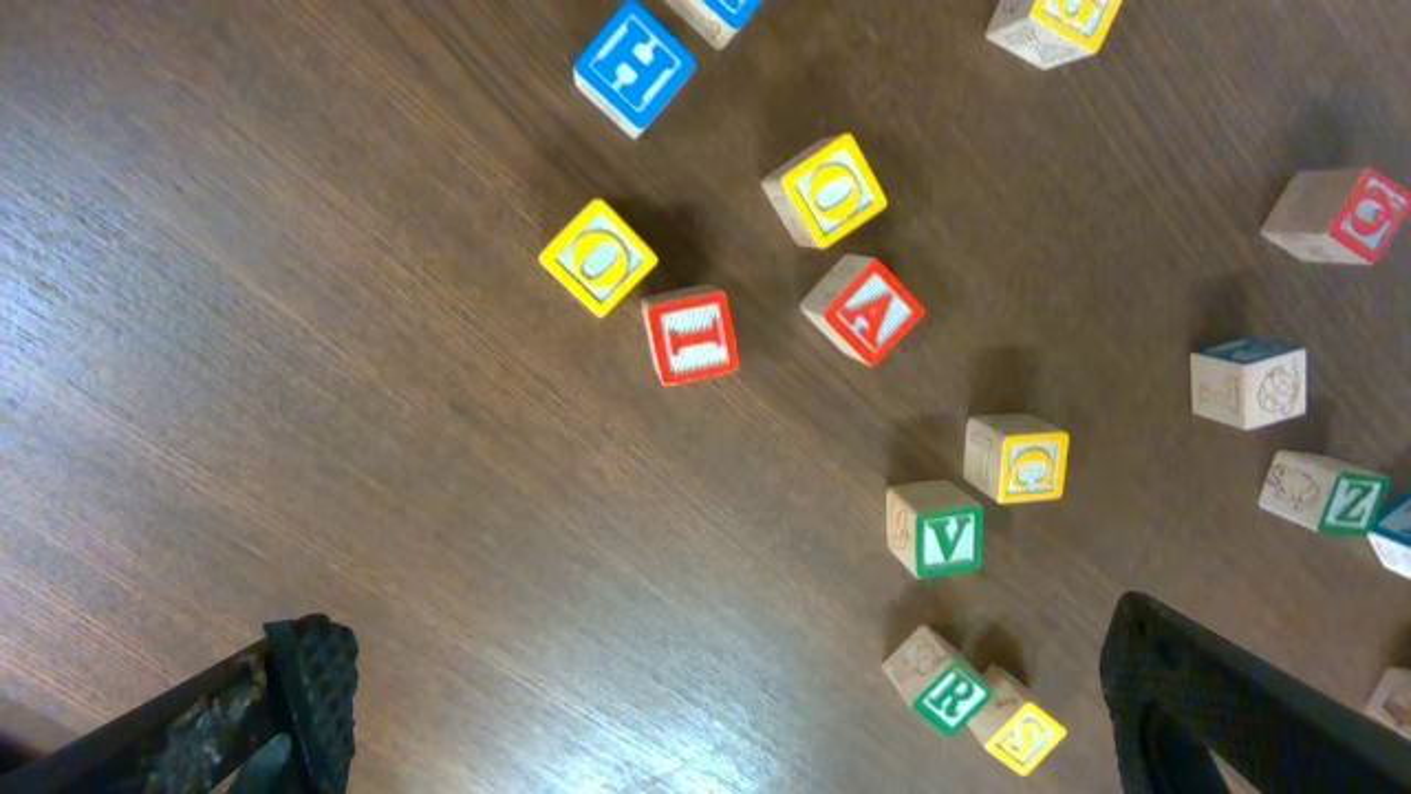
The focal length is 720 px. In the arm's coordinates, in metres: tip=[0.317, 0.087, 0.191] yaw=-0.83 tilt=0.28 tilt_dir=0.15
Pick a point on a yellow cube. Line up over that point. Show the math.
Yellow cube: at (1050, 31)
Where the gripper would land: (625, 372)
Error right in the image ≈ 0.154 m
Error up in the image ≈ 0.128 m
Image right, in the arm's axes = (cos(yaw), sin(yaw)) = (cos(-0.83), sin(-0.83)) = (0.675, -0.738)
Image up, in the arm's axes = (-sin(yaw), cos(yaw)) = (0.738, 0.675)
Move = error right · image right + error up · image up = 0.154 · (0.675, -0.738) + 0.128 · (0.738, 0.675) = (0.198, -0.027) m
New position = tip + move = (0.317, 0.087) + (0.198, -0.027) = (0.515, 0.060) m
Length of the move = √(0.198² + (-0.027)²) = 0.200 m
Lined up before the move (within 0.02 m)? 0.200 ≥ 0.02, so no
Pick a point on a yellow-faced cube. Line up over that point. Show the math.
Yellow-faced cube: at (596, 256)
Where the gripper would land: (625, 372)
Error right in the image ≈ -0.011 m
Error up in the image ≈ 0.046 m
Image right, in the arm's axes = (cos(yaw), sin(yaw)) = (cos(-0.83), sin(-0.83)) = (0.675, -0.738)
Image up, in the arm's axes = (-sin(yaw), cos(yaw)) = (0.738, 0.675)
Move = error right · image right + error up · image up = -0.011 · (0.675, -0.738) + 0.046 · (0.738, 0.675) = (0.027, 0.039) m
New position = tip + move = (0.317, 0.087) + (0.027, 0.039) = (0.344, 0.126) m
Length of the move = √(0.027² + 0.039²) = 0.047 m
Lined up before the move (within 0.02 m)? 0.047 ≥ 0.02, so no
